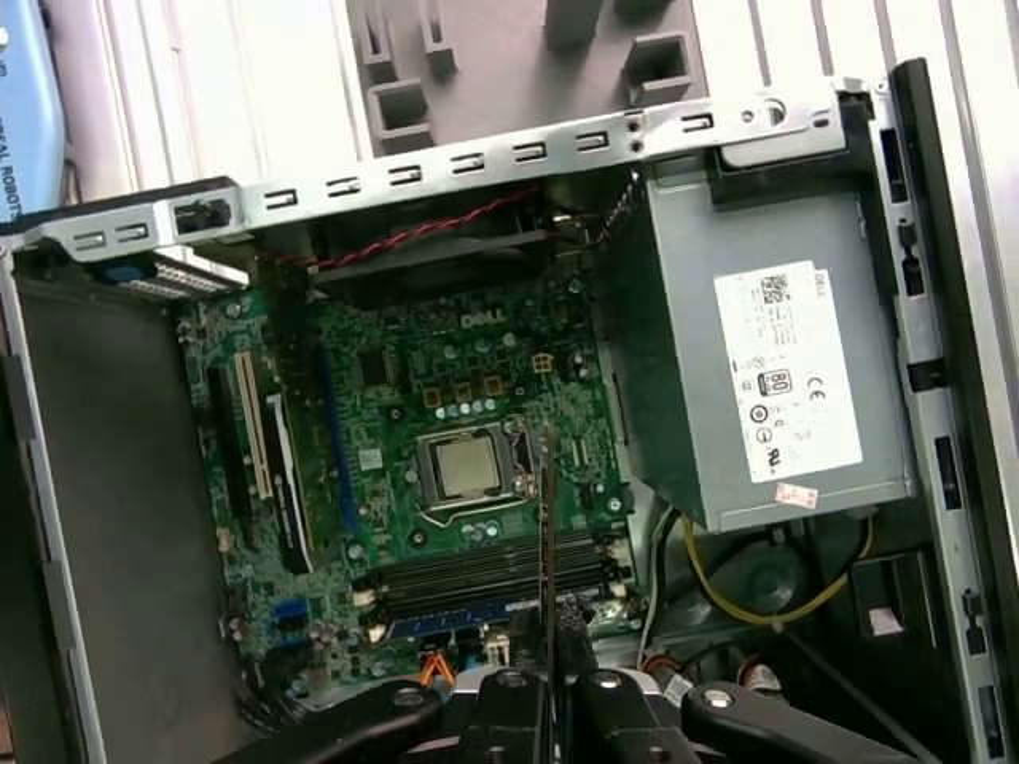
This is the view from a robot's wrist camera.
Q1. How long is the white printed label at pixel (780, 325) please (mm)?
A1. 78 millimeters

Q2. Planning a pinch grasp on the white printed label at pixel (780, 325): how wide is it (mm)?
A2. 42 millimeters

